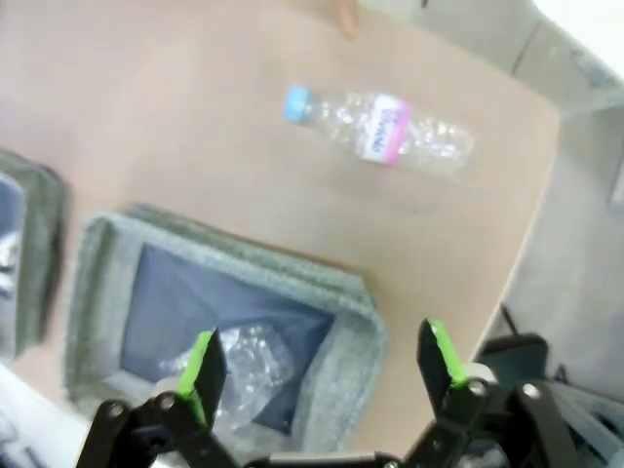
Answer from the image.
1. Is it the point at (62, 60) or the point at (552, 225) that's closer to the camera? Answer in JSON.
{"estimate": "point at (62, 60)"}
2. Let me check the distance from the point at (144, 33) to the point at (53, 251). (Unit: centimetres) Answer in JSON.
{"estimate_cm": 26.5}
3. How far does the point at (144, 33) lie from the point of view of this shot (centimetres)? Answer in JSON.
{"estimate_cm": 31.9}
